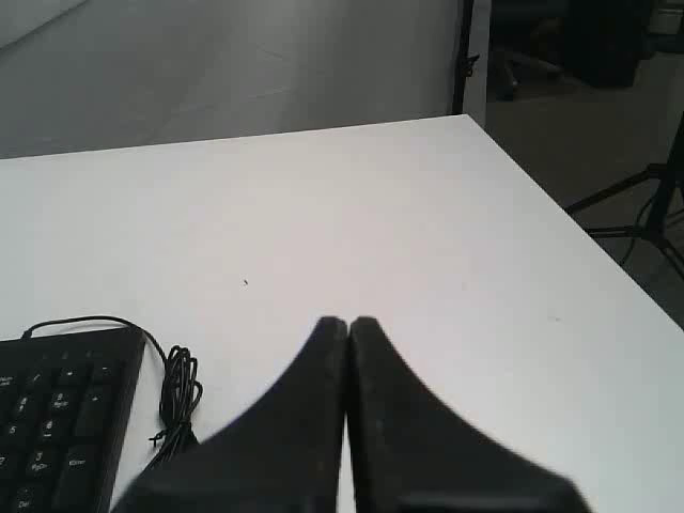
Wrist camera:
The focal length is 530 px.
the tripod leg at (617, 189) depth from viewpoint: 1229 mm
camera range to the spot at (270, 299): 378 mm
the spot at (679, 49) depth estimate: 3189 mm
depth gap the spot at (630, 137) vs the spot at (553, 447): 1937 mm
